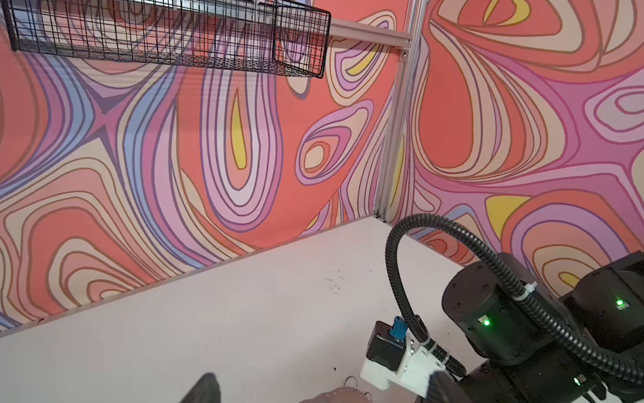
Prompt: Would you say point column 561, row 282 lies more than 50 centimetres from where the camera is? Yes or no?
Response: Yes.

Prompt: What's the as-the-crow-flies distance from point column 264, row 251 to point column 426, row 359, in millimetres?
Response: Approximately 512 millimetres.

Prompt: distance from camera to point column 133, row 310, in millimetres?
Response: 555 millimetres from the camera.

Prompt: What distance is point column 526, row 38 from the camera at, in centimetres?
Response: 66.3 centimetres.

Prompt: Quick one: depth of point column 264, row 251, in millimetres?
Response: I'd say 762 millimetres.

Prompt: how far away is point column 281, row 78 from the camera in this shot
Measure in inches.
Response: Its depth is about 27.2 inches.

